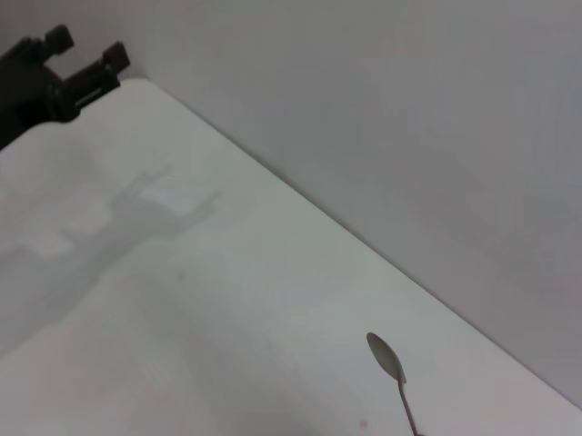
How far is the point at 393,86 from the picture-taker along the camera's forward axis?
1.397 ft

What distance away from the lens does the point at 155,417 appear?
42.3cm

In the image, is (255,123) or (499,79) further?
(255,123)

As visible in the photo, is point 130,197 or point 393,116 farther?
point 130,197

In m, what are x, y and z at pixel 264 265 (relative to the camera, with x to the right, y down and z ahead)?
(-0.033, 0.046, 0.543)

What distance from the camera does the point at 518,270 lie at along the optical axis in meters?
0.428

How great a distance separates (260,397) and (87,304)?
178mm

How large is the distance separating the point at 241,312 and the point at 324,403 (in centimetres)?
11.1

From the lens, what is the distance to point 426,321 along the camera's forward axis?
1.676 ft

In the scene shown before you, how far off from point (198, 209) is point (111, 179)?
0.109m

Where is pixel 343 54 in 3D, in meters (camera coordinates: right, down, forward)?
(0.038, -0.135, 0.451)

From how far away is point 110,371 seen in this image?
1.467 feet

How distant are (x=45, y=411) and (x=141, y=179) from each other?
11.07 inches

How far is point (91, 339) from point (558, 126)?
391 millimetres

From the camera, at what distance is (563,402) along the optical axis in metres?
0.461

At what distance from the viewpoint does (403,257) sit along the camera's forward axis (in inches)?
20.91

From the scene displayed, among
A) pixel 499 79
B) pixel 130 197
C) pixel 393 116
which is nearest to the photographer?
pixel 499 79

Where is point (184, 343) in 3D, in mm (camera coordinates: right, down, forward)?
(-96, 106, 471)

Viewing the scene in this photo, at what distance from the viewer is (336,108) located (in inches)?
19.32

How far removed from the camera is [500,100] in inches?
14.27

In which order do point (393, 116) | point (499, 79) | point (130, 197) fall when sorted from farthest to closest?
point (130, 197), point (393, 116), point (499, 79)

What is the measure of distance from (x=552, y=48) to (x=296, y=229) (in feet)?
1.056
